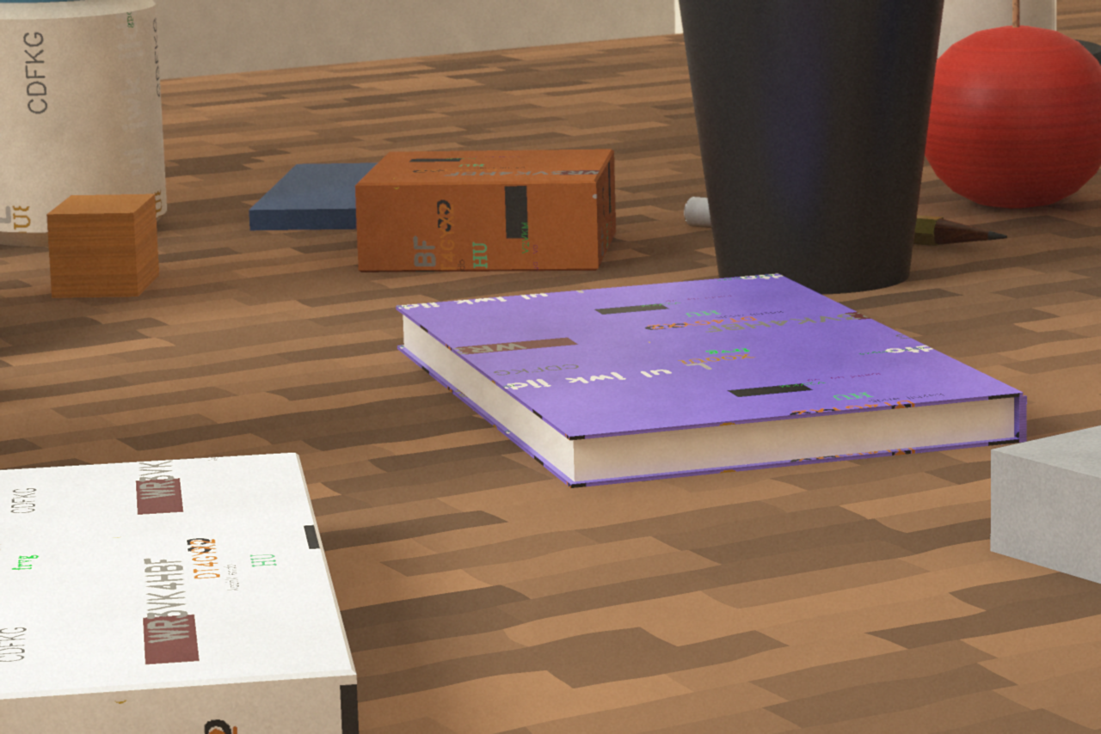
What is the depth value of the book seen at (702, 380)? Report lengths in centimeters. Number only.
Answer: 80.7
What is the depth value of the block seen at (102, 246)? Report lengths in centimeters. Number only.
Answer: 100.1
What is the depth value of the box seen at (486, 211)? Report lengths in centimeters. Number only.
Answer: 102.5
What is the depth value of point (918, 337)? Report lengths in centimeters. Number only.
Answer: 91.2
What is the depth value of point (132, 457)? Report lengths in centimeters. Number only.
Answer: 79.7
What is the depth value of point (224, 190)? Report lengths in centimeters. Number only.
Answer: 120.7
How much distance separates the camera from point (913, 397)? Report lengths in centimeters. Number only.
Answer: 78.2
